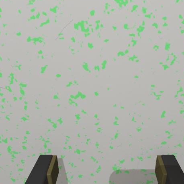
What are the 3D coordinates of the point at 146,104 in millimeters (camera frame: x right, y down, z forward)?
(31, 7, 113)

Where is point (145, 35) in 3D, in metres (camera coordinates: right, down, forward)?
(0.027, -0.028, 0.099)

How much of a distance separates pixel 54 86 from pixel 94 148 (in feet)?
0.15

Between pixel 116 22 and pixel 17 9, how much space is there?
49 mm

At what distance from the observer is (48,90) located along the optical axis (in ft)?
0.38

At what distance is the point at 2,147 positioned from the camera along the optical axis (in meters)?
0.14

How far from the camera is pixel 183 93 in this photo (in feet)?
0.35

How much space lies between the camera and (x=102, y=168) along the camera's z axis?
134mm

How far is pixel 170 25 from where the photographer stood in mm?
95

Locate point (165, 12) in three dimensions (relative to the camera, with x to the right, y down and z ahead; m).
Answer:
(0.035, -0.038, 0.093)

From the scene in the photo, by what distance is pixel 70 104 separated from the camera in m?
0.12

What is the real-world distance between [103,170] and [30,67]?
81 mm

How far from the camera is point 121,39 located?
0.10m

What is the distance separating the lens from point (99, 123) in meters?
0.12

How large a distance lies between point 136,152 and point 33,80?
77mm

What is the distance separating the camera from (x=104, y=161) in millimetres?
131
